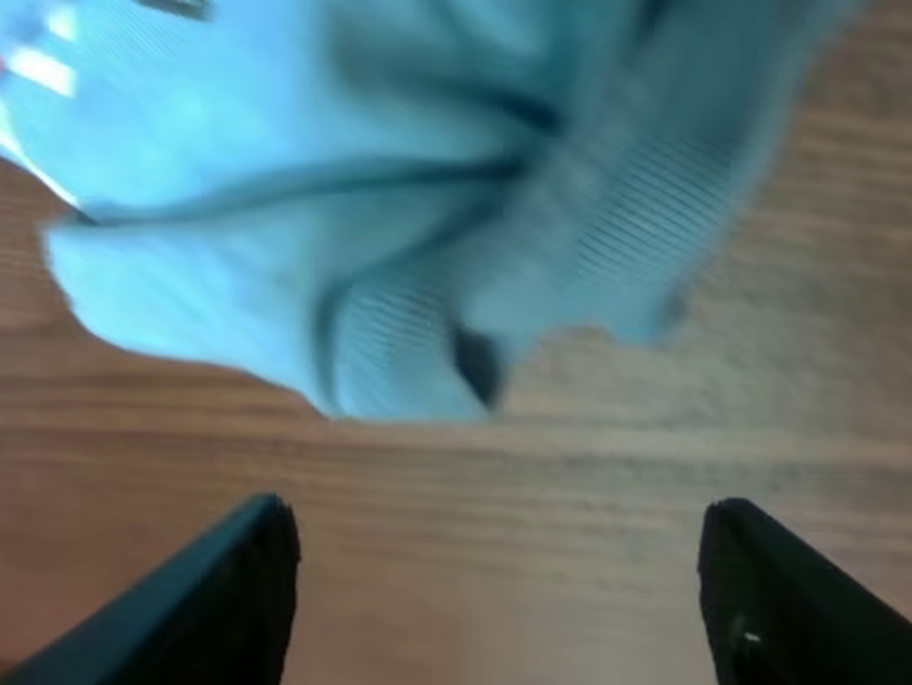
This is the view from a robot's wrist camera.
How far apart sideways are the gripper tips and the blue fabric at column 433, row 48, and in what direction in mm?

left by 9 mm

camera image wise should i go up or down to be aiming at the blue fabric at column 433, row 48

up

In gripper-forward terms, how far away is the blue fabric at column 433, row 48 from the tips in mm?

40 mm

